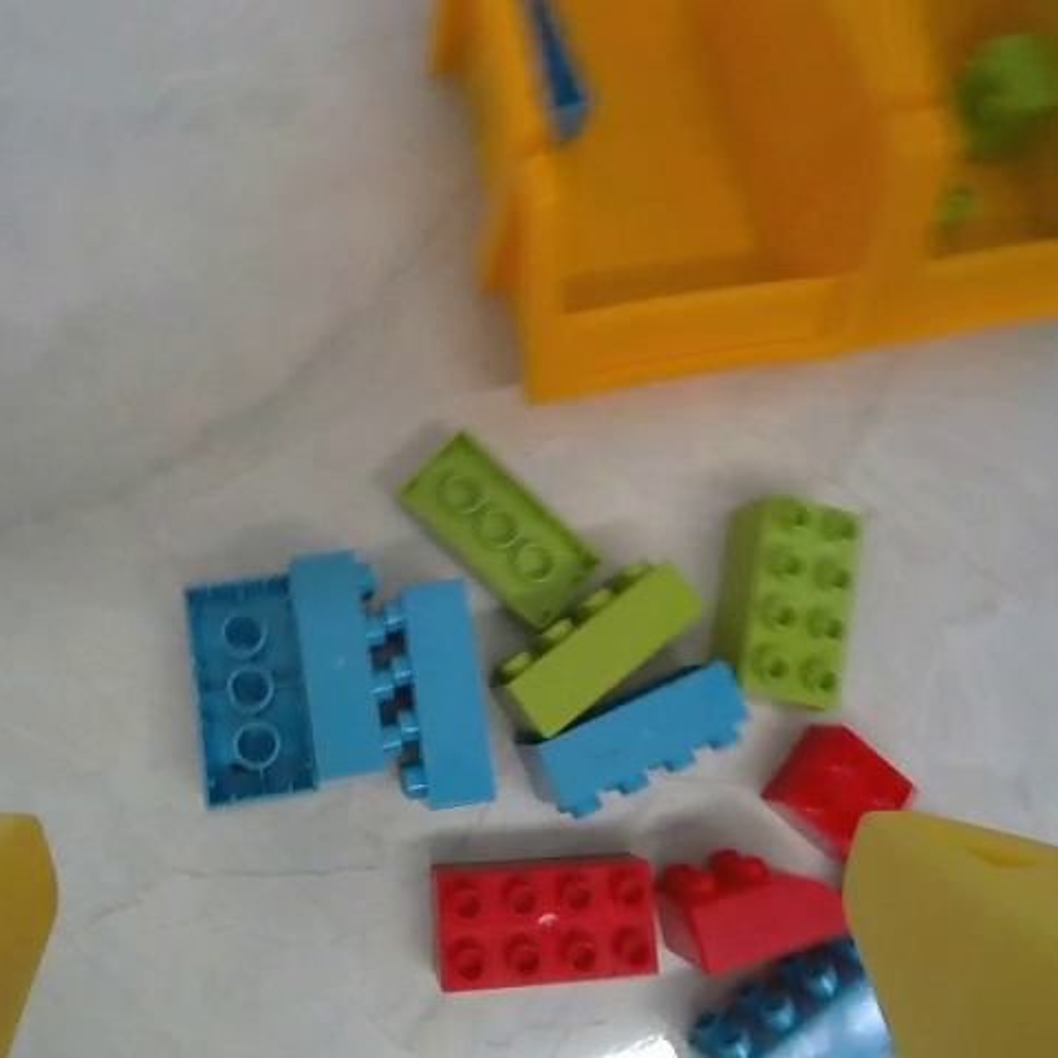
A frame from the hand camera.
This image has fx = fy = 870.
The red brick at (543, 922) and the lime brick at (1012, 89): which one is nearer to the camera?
In the comparison between the red brick at (543, 922) and the lime brick at (1012, 89), the closer to the camera is the red brick.
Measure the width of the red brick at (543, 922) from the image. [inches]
The red brick at (543, 922) has a width of 1.3 in.
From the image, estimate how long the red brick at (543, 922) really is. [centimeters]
The span of the red brick at (543, 922) along its longest direction is 6.4 cm.
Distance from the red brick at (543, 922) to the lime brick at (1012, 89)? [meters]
Going straight from the lime brick at (1012, 89) to the red brick at (543, 922) covers 0.340 m.
